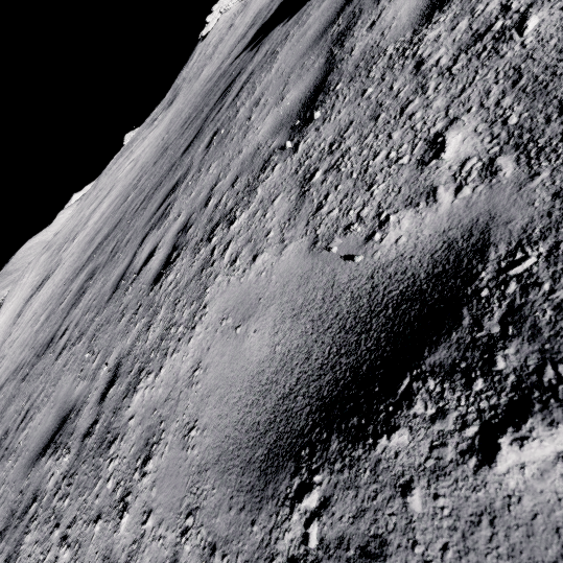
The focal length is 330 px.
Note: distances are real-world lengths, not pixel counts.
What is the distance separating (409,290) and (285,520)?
33.7 inches

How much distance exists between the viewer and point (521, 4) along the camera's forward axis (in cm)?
153

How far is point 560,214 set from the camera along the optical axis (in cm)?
95

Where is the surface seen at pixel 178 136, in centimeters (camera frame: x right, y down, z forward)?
(-369, -513, 1182)

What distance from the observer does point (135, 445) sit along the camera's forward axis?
205 centimetres

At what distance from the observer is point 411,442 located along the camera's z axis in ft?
2.99

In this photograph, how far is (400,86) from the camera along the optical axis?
192 cm

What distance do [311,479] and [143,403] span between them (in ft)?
5.38

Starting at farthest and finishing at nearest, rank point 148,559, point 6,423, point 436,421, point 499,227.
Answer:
point 6,423 → point 148,559 → point 499,227 → point 436,421

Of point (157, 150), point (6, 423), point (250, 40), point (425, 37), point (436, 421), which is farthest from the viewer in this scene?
point (157, 150)

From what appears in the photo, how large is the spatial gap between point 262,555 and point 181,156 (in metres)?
8.18

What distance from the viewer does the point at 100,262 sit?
8.35 meters

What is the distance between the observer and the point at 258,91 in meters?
4.67

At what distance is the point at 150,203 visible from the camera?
7268 mm

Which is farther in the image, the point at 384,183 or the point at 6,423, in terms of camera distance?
the point at 6,423

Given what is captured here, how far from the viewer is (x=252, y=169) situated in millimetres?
3127

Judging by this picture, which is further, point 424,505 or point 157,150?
point 157,150

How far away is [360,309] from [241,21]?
79.9 ft

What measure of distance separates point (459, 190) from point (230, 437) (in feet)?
4.40

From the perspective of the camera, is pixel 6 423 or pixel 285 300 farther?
pixel 6 423

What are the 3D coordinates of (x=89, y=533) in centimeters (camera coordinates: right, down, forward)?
(-117, 152, 191)

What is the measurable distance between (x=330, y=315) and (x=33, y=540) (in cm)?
311

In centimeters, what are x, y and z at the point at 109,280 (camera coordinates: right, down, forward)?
(-332, -2, 624)
